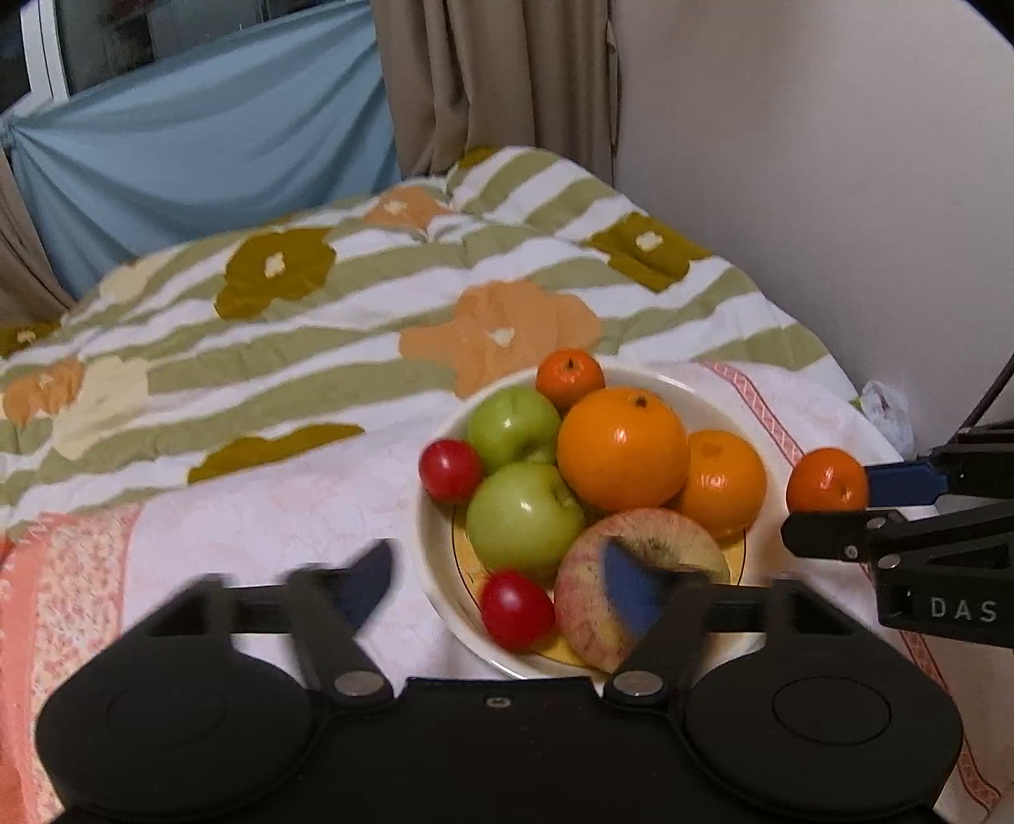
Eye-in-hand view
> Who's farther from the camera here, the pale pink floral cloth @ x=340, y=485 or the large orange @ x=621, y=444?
The pale pink floral cloth.
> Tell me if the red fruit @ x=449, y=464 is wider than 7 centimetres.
No.
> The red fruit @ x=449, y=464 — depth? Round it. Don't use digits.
Twenty-two centimetres.
